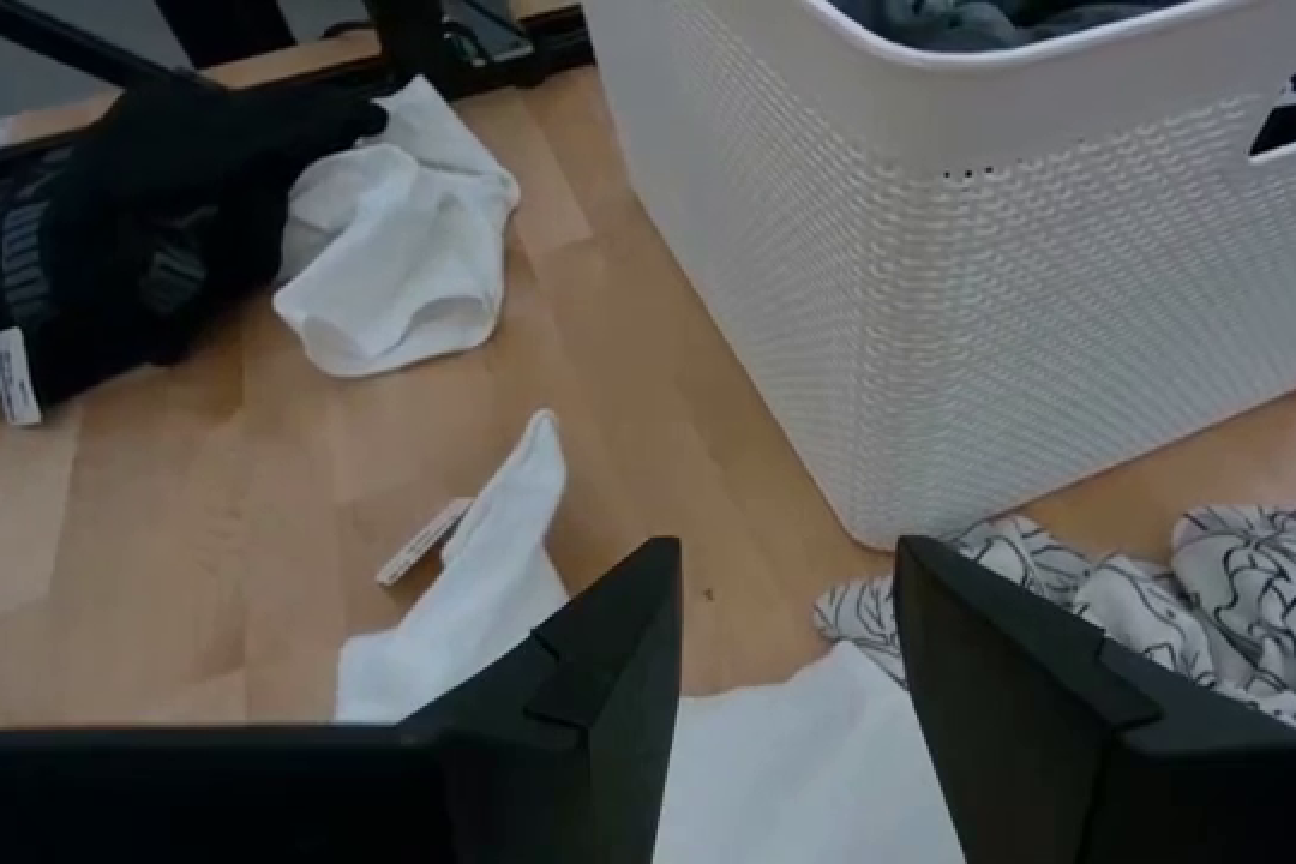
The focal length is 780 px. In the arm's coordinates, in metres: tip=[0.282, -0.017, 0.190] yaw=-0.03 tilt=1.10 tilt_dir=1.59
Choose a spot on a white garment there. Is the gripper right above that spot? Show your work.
White garment there: pixel (800, 783)
Spot straight below the gripper: below the picture
Gap right in the picture ≈ 0.000 m
Gap up in the picture ≈ 0.027 m
Picture right, in the arm's axes = (cos(yaw), sin(yaw)) = (cos(-0.03), sin(-0.03)) = (1.000, -0.030)
Picture up, in the arm's axes = (-sin(yaw), cos(yaw)) = (0.030, 1.000)
Move = gap right × picture right + gap up × picture up = 0.000 × (1.000, -0.030) + 0.027 × (0.030, 1.000) = (0.001, 0.027) m
Goal = tip + move = (0.282, -0.017) + (0.001, 0.027) = (0.283, 0.010) m
Distance to move = √(0.001² + 0.027²) = 0.027 m
Lined up (within 0.02 m)? 0.027 ≥ 0.02, so no
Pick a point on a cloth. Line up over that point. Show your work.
Cloth: pixel (390, 296)
Spot straight below the gripper: below the picture
Gap right in the picture ≈ -0.217 m
Gap up in the picture ≈ 0.297 m
Picture right, in the arm's axes = (cos(yaw), sin(yaw)) = (cos(-0.03), sin(-0.03)) = (1.000, -0.030)
Picture up, in the arm's axes = (-sin(yaw), cos(yaw)) = (0.030, 1.000)
Move = gap right × picture right + gap up × picture up = -0.217 × (1.000, -0.030) + 0.297 × (0.030, 1.000) = (-0.208, 0.304) m
Goal = tip + move = (0.282, -0.017) + (-0.208, 0.304) = (0.074, 0.287) m
Distance to move = √((-0.208)² + 0.304²) = 0.368 m
Already lined up (within 0.02 m)? 0.368 ≥ 0.02, so no
